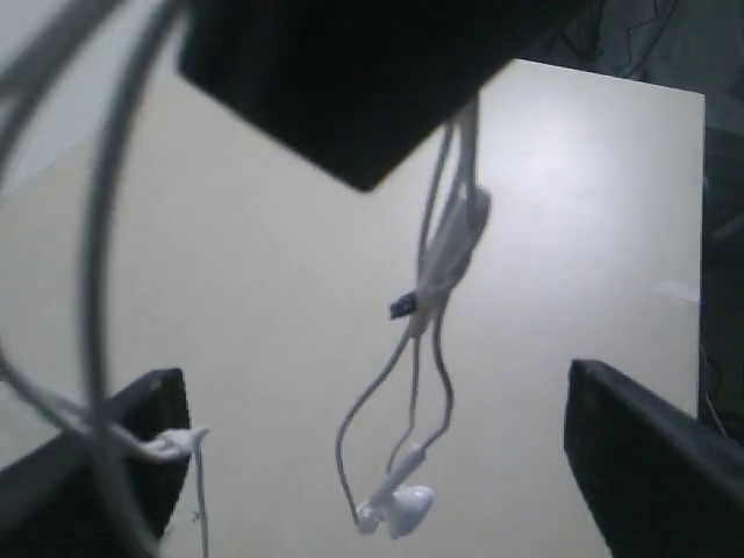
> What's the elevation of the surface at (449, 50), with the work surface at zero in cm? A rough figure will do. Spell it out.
Thirty-seven centimetres
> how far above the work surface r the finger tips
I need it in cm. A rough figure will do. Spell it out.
Thirty centimetres
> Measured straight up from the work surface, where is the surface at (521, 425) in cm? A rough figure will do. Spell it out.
Zero centimetres
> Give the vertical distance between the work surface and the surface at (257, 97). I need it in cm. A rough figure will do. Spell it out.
Thirty-six centimetres
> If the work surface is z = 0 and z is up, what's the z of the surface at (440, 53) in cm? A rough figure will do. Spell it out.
Thirty-seven centimetres
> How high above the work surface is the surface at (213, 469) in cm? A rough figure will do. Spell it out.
Zero centimetres
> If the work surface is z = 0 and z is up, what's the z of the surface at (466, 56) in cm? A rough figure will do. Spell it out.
Thirty-seven centimetres
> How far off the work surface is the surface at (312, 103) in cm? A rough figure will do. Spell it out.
Thirty-six centimetres
